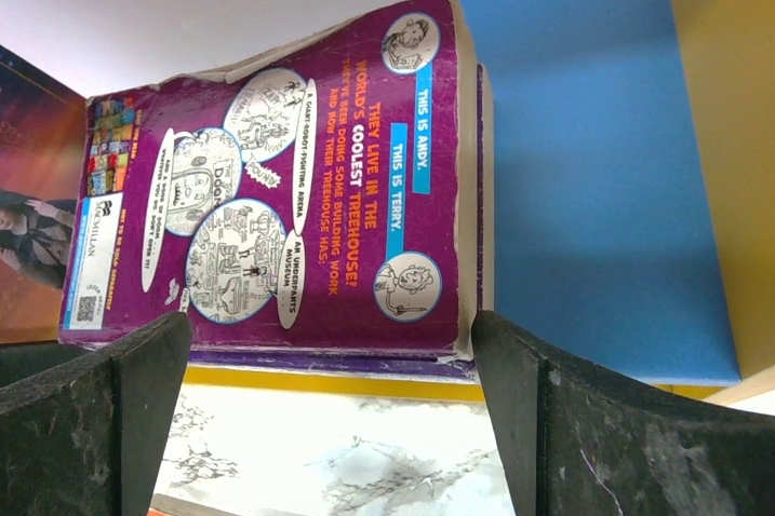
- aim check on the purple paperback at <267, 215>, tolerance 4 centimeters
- yes
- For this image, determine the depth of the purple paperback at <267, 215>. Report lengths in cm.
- 18 centimeters from the camera.
